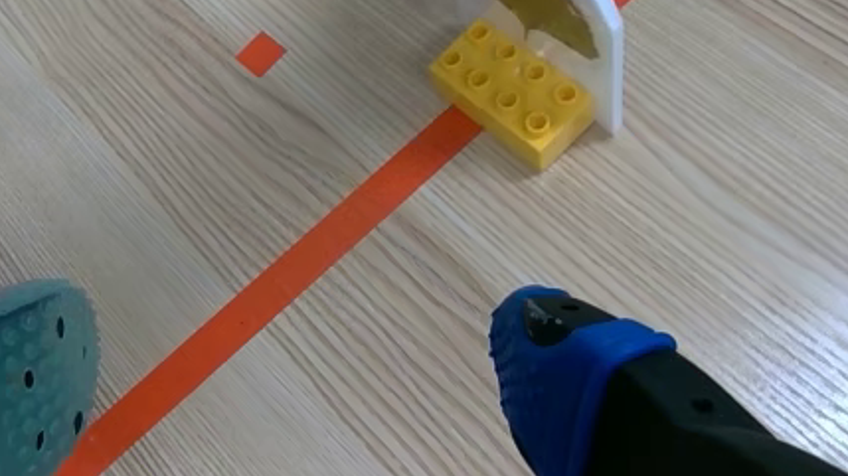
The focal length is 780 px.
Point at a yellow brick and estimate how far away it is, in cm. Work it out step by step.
Position in the image: (536, 109)
Edge pixels: (483, 128), (540, 57)
Size in the image = sqrt((540 - 483)**2 + (128 - 57)**2) = 91 px
Physical size ~ 3.6 cm
Depth = focal length * physical size / size in the image = 780 * 3.6 / 91 = 30.9 cm
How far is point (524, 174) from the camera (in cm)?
32.5
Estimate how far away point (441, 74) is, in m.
0.327
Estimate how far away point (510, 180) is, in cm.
32.6
